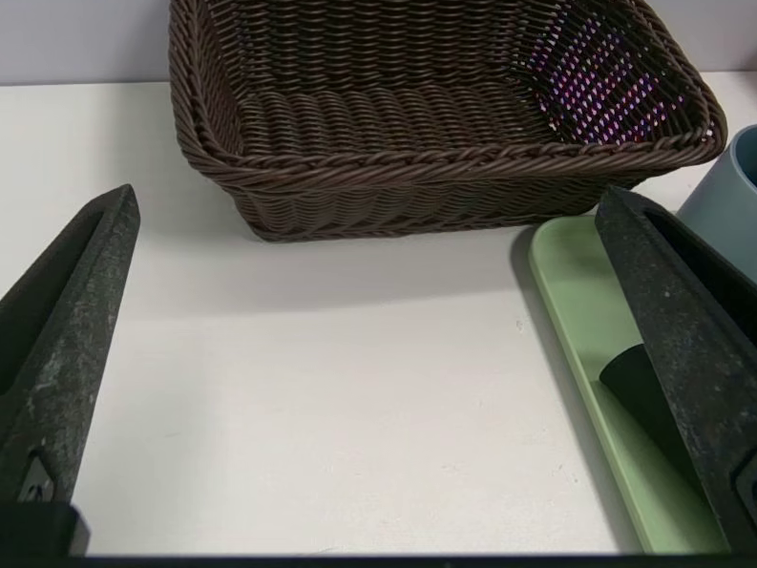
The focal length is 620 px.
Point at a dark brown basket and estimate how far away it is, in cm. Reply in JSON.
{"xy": [432, 82], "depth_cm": 47.3}
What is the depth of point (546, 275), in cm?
37.5
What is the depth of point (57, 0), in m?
0.413
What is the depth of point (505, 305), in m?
0.363
